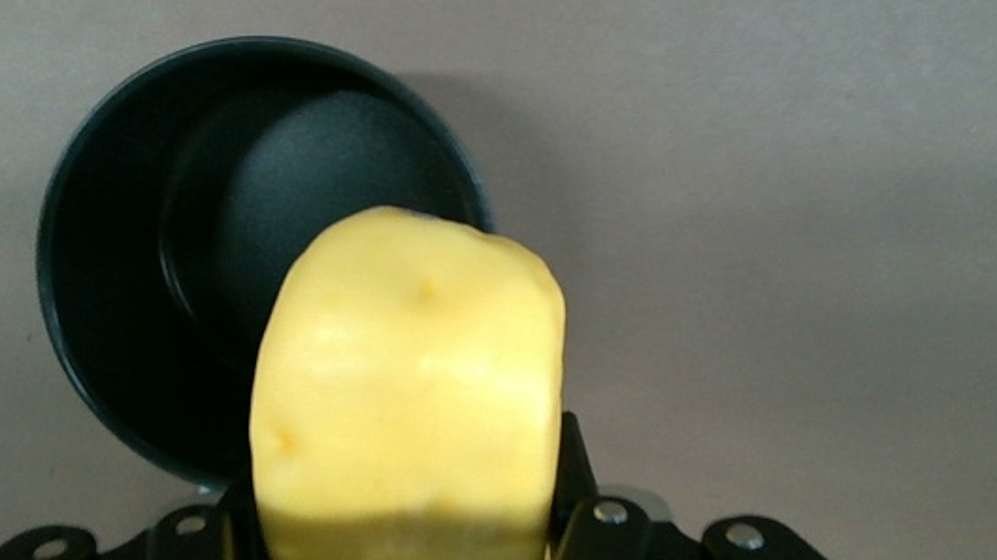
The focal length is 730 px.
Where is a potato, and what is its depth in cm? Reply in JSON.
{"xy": [408, 415], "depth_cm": 12.0}
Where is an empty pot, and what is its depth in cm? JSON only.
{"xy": [251, 246], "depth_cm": 33.4}
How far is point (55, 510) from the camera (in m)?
0.354
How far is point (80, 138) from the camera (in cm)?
25.2
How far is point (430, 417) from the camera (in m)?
0.120
